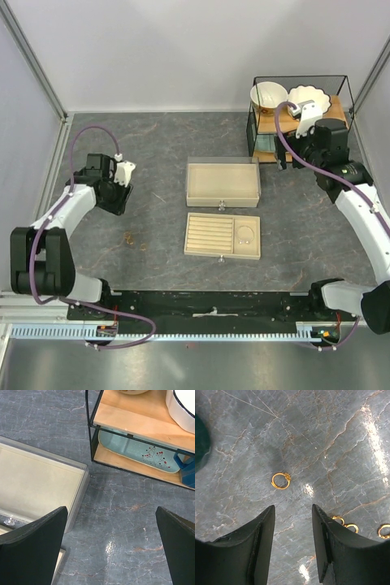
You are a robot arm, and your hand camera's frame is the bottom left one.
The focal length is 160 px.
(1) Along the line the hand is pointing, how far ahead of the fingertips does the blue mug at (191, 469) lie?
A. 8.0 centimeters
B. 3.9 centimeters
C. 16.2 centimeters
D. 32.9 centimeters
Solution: C. 16.2 centimeters
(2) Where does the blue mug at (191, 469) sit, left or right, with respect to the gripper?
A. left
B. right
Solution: B. right
